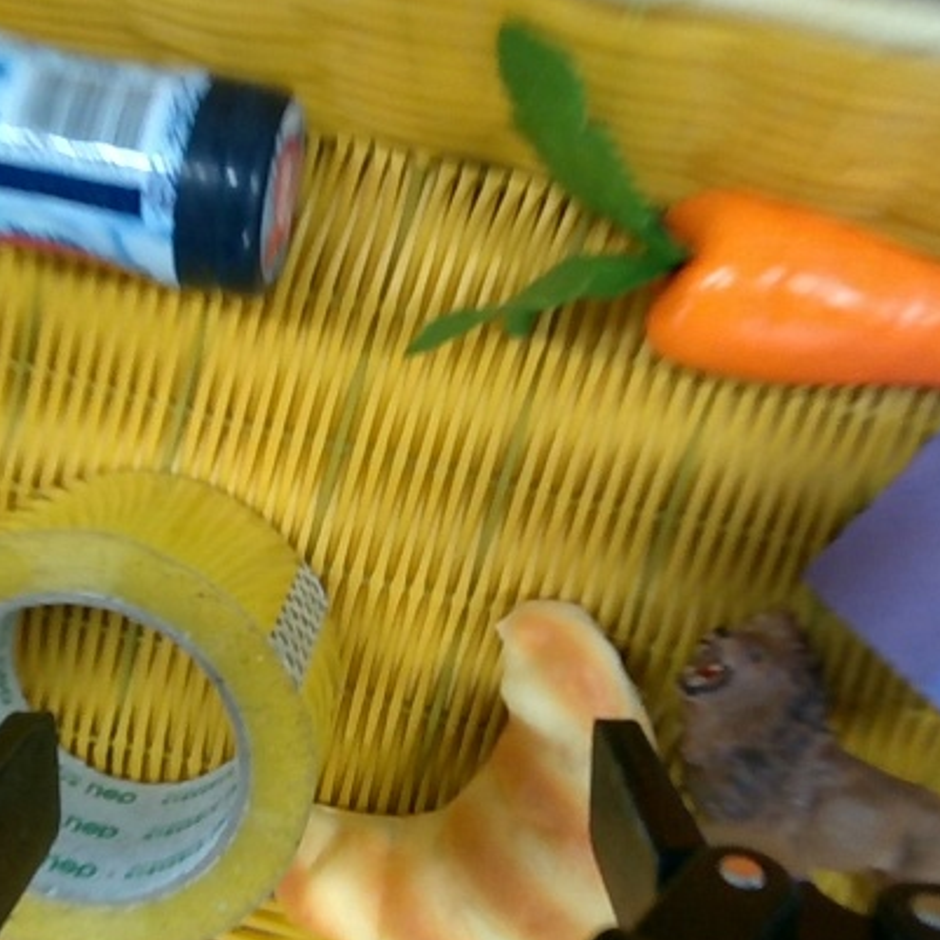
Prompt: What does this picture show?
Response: It shows a gripper over a yellow woven surface holding a toy carrot, a roll of tape, a toy lion, a curved bread-like item, a blue container with a dark cap and part of a purple object.

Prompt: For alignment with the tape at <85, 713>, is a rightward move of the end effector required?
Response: No

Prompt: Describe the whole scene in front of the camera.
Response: Several objects lie on a yellow woven surface, including a roll of clear yellowish tape, an orange toy carrot with green leaves, a toy lion and a curved cream and orange item that looks like bread. A light blue container with a dark cap is at the upper left, and part of something flat and purple shows at the right edge. Dark gripper jaws reach in from the bottom of the view.

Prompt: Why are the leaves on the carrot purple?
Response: The carrot's leaves are green, not purple.

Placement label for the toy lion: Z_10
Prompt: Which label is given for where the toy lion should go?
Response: The toy lion should go to Z_10.

